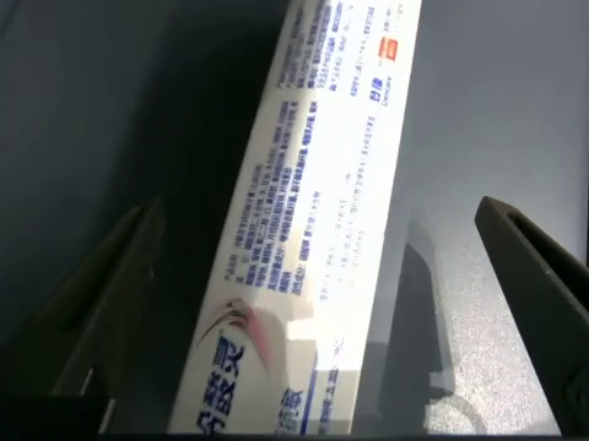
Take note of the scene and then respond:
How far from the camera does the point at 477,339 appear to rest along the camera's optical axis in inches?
5.76

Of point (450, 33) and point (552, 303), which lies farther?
point (450, 33)

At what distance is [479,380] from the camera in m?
0.144

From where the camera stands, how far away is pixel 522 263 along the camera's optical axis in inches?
4.28

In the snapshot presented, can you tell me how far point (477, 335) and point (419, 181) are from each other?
6.3 cm

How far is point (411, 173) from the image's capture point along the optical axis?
0.167 m

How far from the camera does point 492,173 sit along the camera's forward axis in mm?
161

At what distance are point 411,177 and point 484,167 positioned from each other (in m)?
0.028

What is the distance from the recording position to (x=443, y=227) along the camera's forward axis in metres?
0.158

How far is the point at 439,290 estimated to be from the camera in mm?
152

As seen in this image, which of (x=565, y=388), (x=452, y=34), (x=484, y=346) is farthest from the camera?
(x=452, y=34)

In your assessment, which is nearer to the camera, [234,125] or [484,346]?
[484,346]

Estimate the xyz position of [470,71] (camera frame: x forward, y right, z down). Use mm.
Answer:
(176, 77, -65)

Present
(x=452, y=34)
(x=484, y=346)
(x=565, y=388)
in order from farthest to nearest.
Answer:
(x=452, y=34)
(x=484, y=346)
(x=565, y=388)

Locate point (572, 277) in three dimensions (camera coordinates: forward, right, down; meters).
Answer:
(0.099, 0.069, 0.014)

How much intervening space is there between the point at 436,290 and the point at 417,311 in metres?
0.011

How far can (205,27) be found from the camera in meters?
0.205

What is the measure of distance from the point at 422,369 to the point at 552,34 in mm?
152

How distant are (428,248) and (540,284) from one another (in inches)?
2.26

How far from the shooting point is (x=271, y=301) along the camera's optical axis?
9.3 cm

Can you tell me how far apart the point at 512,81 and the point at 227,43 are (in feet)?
0.432

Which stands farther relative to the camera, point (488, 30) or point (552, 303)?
point (488, 30)

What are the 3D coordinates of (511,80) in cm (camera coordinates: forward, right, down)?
(17.2, 9.2, -5.9)
